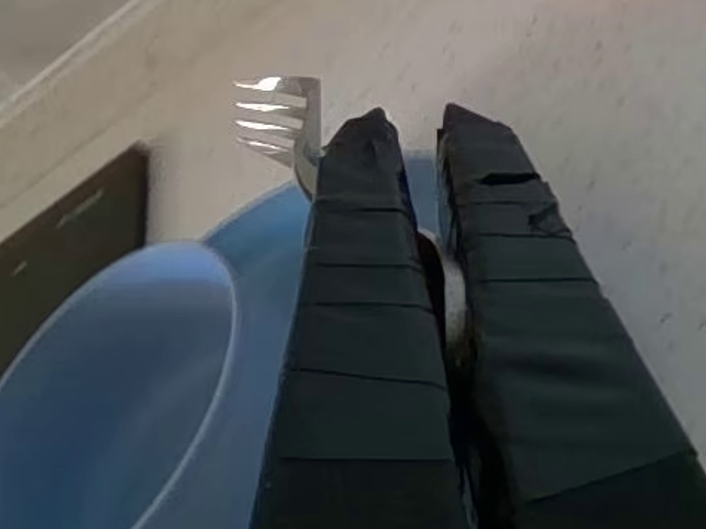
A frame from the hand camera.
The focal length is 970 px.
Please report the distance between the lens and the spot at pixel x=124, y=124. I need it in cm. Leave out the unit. 52.6
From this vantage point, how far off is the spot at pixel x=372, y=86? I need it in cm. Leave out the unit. 39.6
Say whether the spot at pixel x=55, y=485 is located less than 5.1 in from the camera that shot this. No
